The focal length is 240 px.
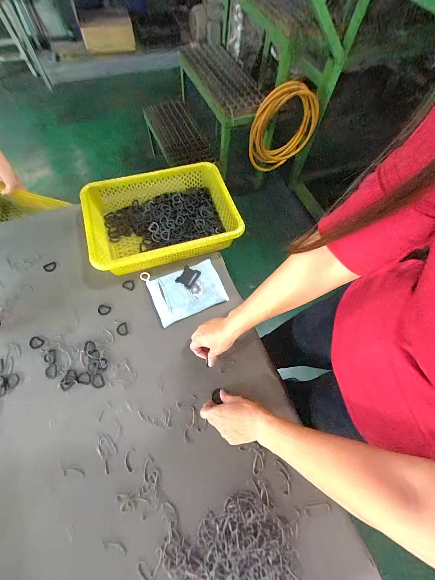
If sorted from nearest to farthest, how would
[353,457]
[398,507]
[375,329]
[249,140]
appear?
[398,507], [353,457], [375,329], [249,140]

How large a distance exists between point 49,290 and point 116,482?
43.5 cm

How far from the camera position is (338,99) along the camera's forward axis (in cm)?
177.9

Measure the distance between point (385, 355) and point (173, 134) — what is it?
1554mm

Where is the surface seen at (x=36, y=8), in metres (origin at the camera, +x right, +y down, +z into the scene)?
(-1.248, -1.939, 1.649)

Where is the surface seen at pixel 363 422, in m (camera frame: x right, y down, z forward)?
(0.200, 0.181, 0.327)

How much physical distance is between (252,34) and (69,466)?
252.8cm

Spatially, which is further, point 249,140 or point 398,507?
point 249,140

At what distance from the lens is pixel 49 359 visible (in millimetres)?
503

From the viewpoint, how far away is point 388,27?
1426 millimetres

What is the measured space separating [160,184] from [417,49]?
2.253m

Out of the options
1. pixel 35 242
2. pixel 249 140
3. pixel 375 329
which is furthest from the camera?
pixel 249 140

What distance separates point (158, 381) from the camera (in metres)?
0.499

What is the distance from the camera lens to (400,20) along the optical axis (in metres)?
1.417

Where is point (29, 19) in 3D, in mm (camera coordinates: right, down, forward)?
(-1286, -1851, 1634)

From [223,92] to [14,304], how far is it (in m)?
1.284

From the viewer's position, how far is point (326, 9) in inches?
38.37

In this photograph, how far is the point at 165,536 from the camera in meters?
0.396

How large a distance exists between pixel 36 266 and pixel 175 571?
0.668 m

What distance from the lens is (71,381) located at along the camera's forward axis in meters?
0.488

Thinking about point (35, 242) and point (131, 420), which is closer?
point (131, 420)

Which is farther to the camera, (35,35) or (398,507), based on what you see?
(35,35)

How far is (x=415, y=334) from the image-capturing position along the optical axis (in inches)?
10.19
